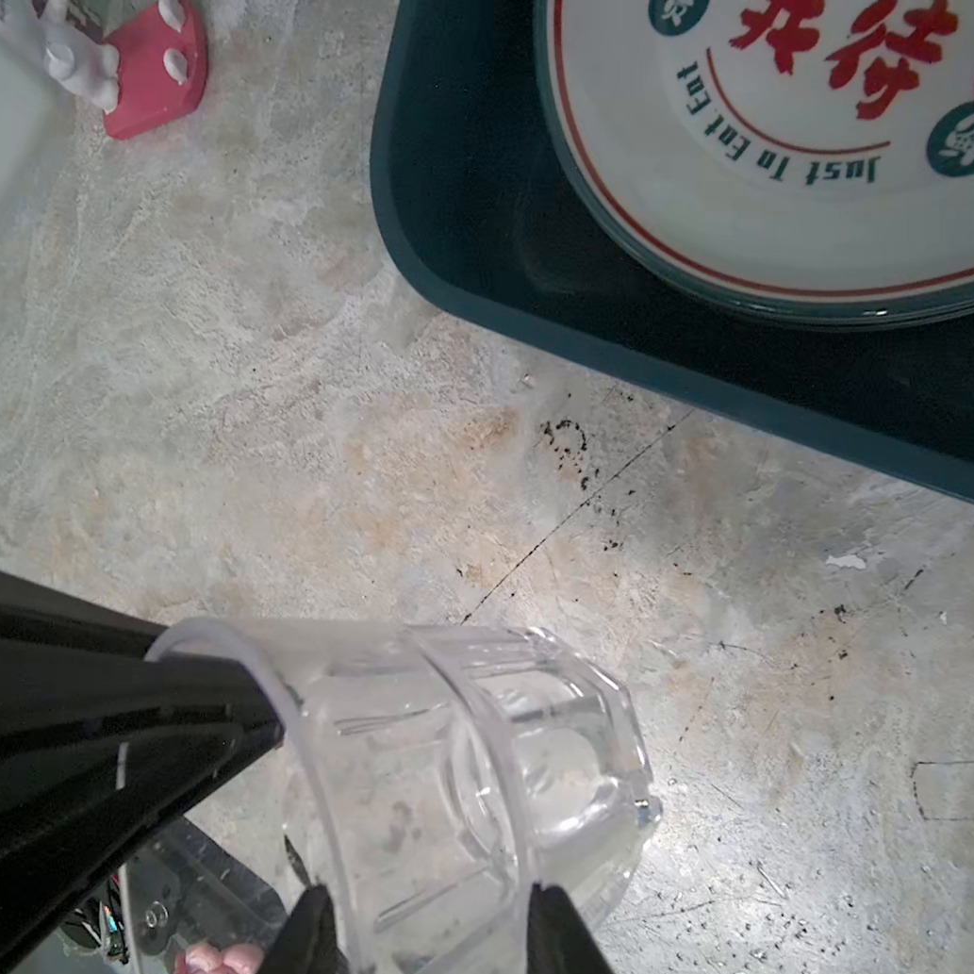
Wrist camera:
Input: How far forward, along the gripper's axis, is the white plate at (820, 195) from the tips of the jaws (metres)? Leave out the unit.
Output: 0.149
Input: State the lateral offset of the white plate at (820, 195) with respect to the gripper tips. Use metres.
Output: right by 0.117
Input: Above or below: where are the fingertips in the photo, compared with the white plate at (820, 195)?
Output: below
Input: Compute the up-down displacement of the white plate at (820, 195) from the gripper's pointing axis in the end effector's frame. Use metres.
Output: up by 0.092
